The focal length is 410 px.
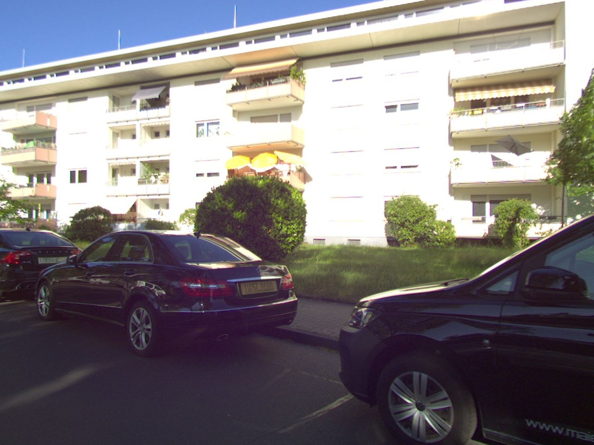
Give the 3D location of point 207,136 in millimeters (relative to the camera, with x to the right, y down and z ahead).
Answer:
(-6395, -5977, 28997)

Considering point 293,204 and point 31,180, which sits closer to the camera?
point 293,204

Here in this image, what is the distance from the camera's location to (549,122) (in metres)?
20.7

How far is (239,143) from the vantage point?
86.4 ft

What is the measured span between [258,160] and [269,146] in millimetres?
1519

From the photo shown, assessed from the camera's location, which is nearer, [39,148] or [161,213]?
[161,213]

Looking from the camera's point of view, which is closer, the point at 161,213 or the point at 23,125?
the point at 161,213

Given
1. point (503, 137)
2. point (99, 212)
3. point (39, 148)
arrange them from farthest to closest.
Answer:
point (39, 148)
point (99, 212)
point (503, 137)

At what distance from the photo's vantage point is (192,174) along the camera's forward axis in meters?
28.9

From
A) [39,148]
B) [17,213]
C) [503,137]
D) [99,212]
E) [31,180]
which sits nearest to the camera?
[503,137]

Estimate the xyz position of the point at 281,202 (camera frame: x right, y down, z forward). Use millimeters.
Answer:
(-457, -568, 12169)

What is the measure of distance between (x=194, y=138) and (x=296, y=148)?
7.71 metres

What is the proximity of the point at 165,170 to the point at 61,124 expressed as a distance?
995cm

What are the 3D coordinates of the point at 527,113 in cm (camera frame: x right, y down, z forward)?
(1143, -527, 2103)

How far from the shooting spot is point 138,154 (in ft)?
98.7

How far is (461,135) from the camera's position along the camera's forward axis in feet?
76.2

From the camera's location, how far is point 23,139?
3454cm

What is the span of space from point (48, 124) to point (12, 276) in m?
29.9

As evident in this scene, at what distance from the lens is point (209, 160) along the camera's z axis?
2853 cm

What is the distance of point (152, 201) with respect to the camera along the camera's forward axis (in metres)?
31.7

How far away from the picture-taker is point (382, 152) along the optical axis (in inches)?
975

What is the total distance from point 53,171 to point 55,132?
318cm

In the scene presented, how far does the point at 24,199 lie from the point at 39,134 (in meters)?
5.56
